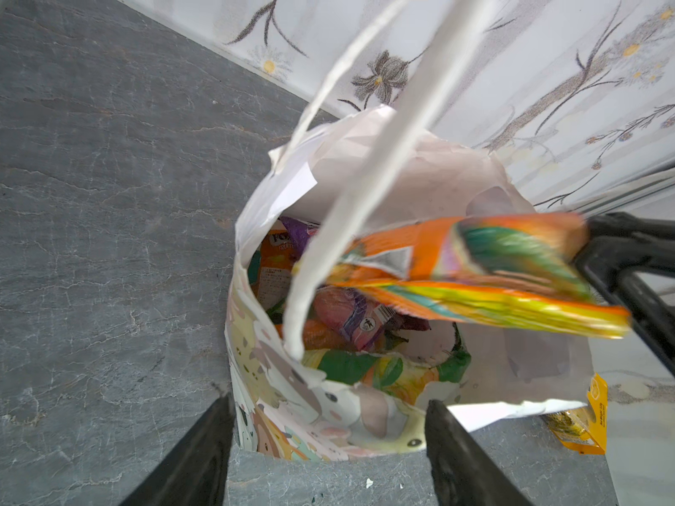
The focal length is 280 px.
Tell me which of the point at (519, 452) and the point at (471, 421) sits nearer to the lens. The point at (471, 421).
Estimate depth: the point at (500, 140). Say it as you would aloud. Sixty-three centimetres.
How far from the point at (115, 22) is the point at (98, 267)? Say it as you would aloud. Thirty-three centimetres.
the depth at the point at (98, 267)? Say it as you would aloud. Twenty-eight centimetres.
